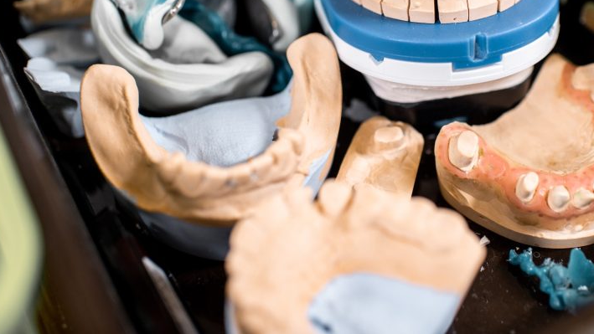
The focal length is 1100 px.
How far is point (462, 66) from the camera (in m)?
0.328
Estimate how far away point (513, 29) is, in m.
0.327
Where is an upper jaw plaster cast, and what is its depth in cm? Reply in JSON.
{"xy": [204, 137], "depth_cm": 32.1}
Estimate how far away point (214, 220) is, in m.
0.302
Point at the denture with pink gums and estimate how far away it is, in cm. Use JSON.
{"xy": [547, 161], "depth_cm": 33.9}
